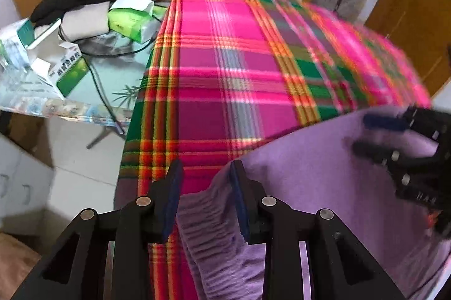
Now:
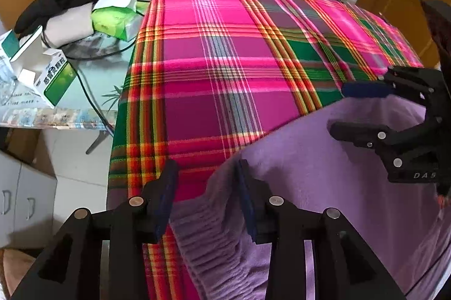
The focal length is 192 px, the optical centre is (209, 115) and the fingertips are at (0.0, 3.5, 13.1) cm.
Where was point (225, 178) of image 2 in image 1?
[225, 176]
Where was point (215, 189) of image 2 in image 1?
[217, 186]
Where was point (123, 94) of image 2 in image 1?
[139, 94]
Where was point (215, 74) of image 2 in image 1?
[226, 84]
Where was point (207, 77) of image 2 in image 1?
[217, 85]
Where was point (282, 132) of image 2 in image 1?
[282, 140]
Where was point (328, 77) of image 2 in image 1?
[329, 94]
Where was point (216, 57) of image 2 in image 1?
[227, 68]
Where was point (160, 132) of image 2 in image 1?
[172, 131]
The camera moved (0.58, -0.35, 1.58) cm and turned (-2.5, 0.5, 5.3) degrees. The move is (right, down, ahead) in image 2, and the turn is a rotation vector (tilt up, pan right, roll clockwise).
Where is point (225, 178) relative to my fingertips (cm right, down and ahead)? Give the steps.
In image 1: (225, 176)
Lens distortion: small
Without the rotation = (225, 176) rotated by (2.5, -0.5, -5.3) degrees = (228, 165)
Parallax in y = 165 - 178 = -13 px
Pixels from centre = 165 - 115 = 50 px
Depth = (focal length × move down - pixels from centre × move ahead) / parallax = (192 × (-0.35) - 50 × 1.58) / (-13) = (-67.2 - 79) / (-13) = -146.2 / (-13) = 11.2 cm
Right of the camera = (x - centre x) × depth / focal length = (225 - 209) × 11.2 / 192 = 0.9 cm
Down from the camera = (y - centre y) × depth / focal length = (178 - 115) × 11.2 / 192 = 3.7 cm
From the fingertips = (right, down, depth) - fingertips = (0.9, 3.7, 11.2) - (0.0, 3.5, 13.1) = (0.9, 0.2, -1.9) cm
If I closed now, would that point be between the fingertips? yes
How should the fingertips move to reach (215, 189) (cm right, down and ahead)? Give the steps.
In image 1: (217, 186)
Lens distortion: too large to triangulate
Estimated depth ≈ 11.5 cm
Right of the camera ≈ 0.4 cm
Down from the camera ≈ 4.7 cm
From the fingertips = (right, down, depth) - fingertips = (0.4, 4.7, 11.5) - (0.0, 3.5, 13.1) = (0.4, 1.2, -1.6) cm
If I closed now, would that point be between the fingertips? yes
